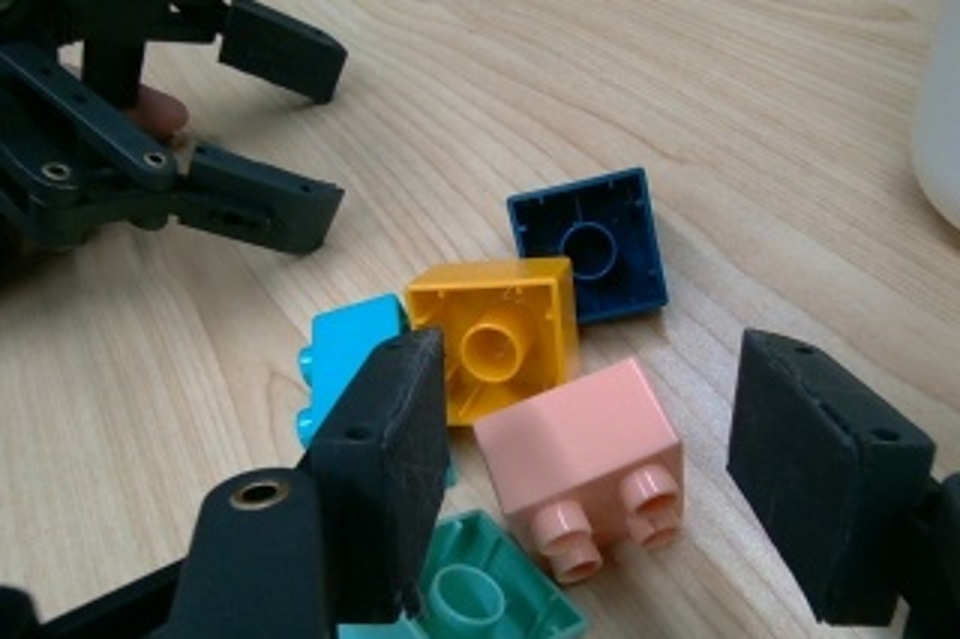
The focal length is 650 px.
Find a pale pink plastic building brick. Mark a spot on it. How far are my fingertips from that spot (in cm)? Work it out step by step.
Where the fingertips would meet: at (589, 409), depth ≈ 11.2 cm
Pale pink plastic building brick: at (580, 445), depth ≈ 10.9 cm
Ahead = object depth - fingertip depth = 10.9 - 11.2 = -0.3 cm
Right of the fingertips ≈ -0.2 cm
Down from the fingertips ≈ 0.6 cm
Distance = √(ahead² + right² + down²) = √((-0.3)² + (-0.2)² + 0.6²) = 0.7 cm
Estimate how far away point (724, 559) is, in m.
0.124
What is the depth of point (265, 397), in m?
0.170
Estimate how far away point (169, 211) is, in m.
0.166
